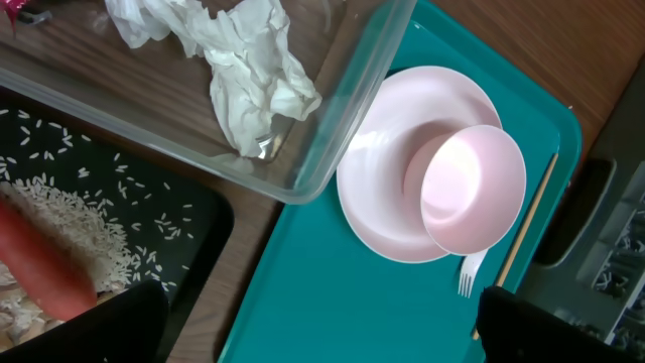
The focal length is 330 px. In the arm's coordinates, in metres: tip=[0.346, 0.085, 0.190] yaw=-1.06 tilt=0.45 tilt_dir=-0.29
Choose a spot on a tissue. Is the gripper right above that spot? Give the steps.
Tissue: pixel (263, 87)
Where the gripper would land: (246, 188)
Gap right in the image: about 0.013 m
Gap up in the image: about 0.083 m
Image right, in the arm's axes = (cos(yaw), sin(yaw)) = (cos(-1.06), sin(-1.06)) = (0.489, -0.872)
Image up, in the arm's axes = (-sin(yaw), cos(yaw)) = (0.872, 0.489)
Move = gap right * image right + gap up * image up = 0.013 * (0.489, -0.872) + 0.083 * (0.872, 0.489) = (0.079, 0.029) m
Goal = tip + move = (0.346, 0.085) + (0.079, 0.029) = (0.425, 0.114) m
Distance to move = sqrt(0.079^2 + 0.029^2) = 0.084 m
Lined up (within 0.02 m)? 0.084 >= 0.02, so no
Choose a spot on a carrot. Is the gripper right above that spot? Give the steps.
Carrot: pixel (56, 285)
Where the gripper would land: (246, 188)
Gap right in the image: about -0.133 m
Gap up in the image: about -0.060 m
Image right, in the arm's axes = (cos(yaw), sin(yaw)) = (cos(-1.06), sin(-1.06)) = (0.489, -0.872)
Image up, in the arm's axes = (-sin(yaw), cos(yaw)) = (0.872, 0.489)
Move = gap right * image right + gap up * image up = -0.133 * (0.489, -0.872) + (-0.060) * (0.872, 0.489) = (-0.117, 0.087) m
Goal = tip + move = (0.346, 0.085) + (-0.117, 0.087) = (0.229, 0.172) m
Distance to move = sqrt((-0.117)^2 + 0.087^2) = 0.146 m
Lined up (within 0.02 m)? 0.146 >= 0.02, so no
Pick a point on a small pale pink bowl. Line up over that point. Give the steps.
Small pale pink bowl: pixel (474, 188)
Where the gripper would land: (246, 188)
Gap right in the image: about 0.234 m
Gap up in the image: about -0.007 m
Image right, in the arm's axes = (cos(yaw), sin(yaw)) = (cos(-1.06), sin(-1.06)) = (0.489, -0.872)
Image up, in the arm's axes = (-sin(yaw), cos(yaw)) = (0.872, 0.489)
Move = gap right * image right + gap up * image up = 0.234 * (0.489, -0.872) + (-0.007) * (0.872, 0.489) = (0.108, -0.207) m
Goal = tip + move = (0.346, 0.085) + (0.108, -0.207) = (0.454, -0.122) m
Distance to move = sqrt(0.108^2 + (-0.207)^2) = 0.233 m
Already lined up (within 0.02 m)? 0.233 >= 0.02, so no
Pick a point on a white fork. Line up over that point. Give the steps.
White fork: pixel (469, 268)
Where the gripper would land: (246, 188)
Gap right in the image: about 0.240 m
Gap up in the image: about -0.100 m
Image right, in the arm's axes = (cos(yaw), sin(yaw)) = (cos(-1.06), sin(-1.06)) = (0.489, -0.872)
Image up, in the arm's axes = (-sin(yaw), cos(yaw)) = (0.872, 0.489)
Move = gap right * image right + gap up * image up = 0.240 * (0.489, -0.872) + (-0.100) * (0.872, 0.489) = (0.030, -0.258) m
Goal = tip + move = (0.346, 0.085) + (0.030, -0.258) = (0.376, -0.173) m
Distance to move = sqrt(0.030^2 + (-0.258)^2) = 0.260 m
Already lined up (within 0.02 m)? 0.260 >= 0.02, so no
